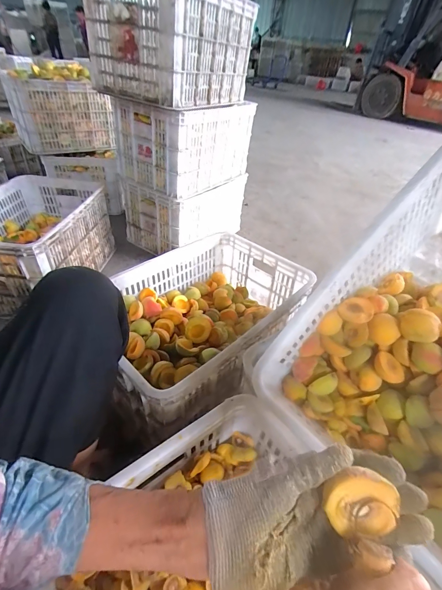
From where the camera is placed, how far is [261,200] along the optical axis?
1.535 m

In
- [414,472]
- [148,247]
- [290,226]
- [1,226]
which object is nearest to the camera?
[414,472]

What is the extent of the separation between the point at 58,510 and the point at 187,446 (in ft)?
0.687

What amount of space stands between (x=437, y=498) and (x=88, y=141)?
65.33 inches

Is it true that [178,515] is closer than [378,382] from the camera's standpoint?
Yes

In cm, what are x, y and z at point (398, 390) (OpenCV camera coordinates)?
(27.8, 15.0, 46.2)

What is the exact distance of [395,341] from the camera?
478mm

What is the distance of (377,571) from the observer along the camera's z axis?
201 mm

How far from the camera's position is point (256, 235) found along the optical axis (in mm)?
1539

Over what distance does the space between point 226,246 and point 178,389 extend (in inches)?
20.98

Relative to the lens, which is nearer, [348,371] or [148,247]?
[348,371]

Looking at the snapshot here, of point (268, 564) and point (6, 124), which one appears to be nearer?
point (268, 564)

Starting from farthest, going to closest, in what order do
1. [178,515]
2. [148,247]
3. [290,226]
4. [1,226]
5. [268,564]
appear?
[290,226] → [148,247] → [1,226] → [178,515] → [268,564]

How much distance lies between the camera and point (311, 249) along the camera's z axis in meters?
1.543

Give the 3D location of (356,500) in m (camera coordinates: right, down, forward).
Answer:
(0.102, 0.154, 0.222)

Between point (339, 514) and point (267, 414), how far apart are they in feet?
0.777

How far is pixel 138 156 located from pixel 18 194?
0.466 metres

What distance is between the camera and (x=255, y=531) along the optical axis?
0.212m

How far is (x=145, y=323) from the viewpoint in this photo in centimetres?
69.1

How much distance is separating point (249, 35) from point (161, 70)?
14.73 inches

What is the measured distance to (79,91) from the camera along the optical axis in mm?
1221

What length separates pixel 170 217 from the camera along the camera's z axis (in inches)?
44.25

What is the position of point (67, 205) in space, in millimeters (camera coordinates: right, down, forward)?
(-605, -352, 1159)
